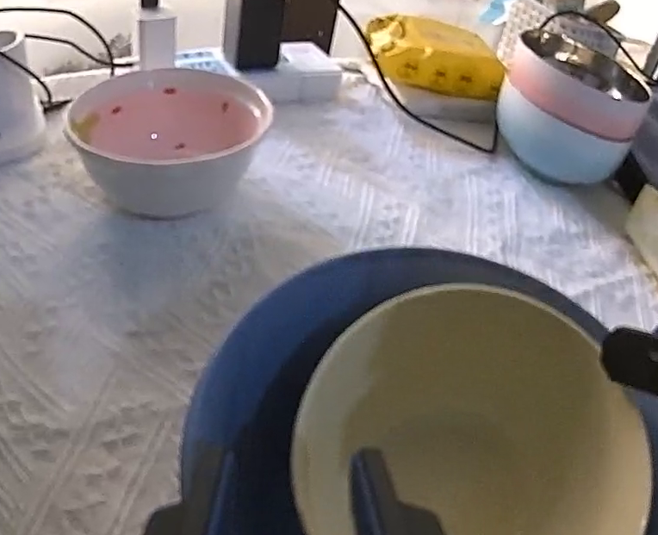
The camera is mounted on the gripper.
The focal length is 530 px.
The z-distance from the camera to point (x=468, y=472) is 17.8 centimetres.
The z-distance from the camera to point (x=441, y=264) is 19.2 centimetres.
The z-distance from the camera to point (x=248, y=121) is 31.9 centimetres.
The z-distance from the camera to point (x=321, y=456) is 15.1 centimetres.
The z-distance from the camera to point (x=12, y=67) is 31.3 centimetres.
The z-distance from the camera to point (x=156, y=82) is 32.5 centimetres.
